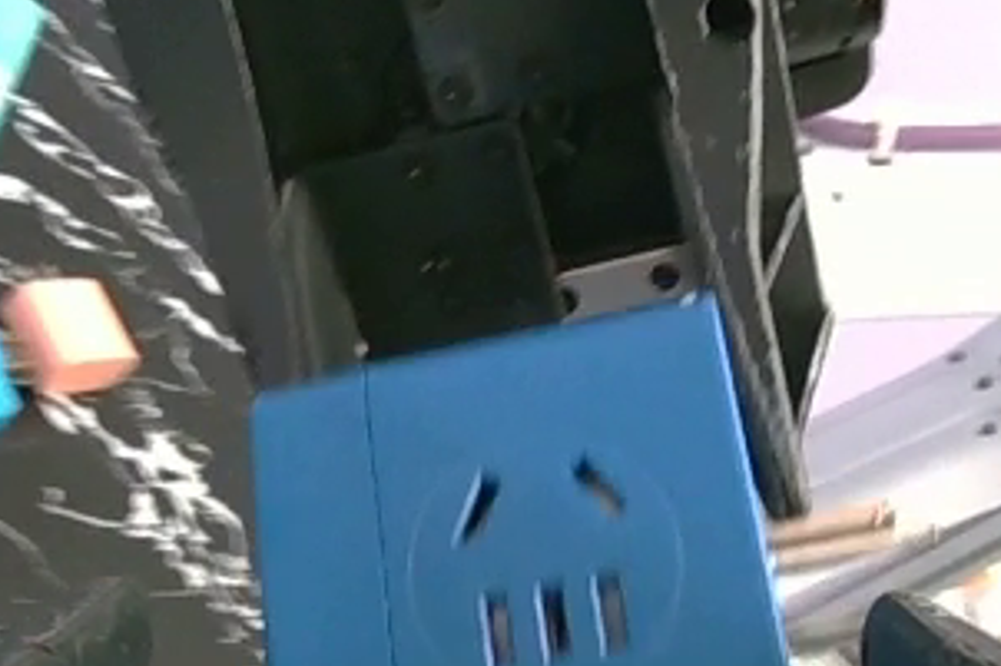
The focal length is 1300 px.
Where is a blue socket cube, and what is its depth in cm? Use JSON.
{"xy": [522, 594], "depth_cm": 13.4}
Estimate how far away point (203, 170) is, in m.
0.204
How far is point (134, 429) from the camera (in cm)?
58.9
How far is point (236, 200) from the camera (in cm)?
20.3
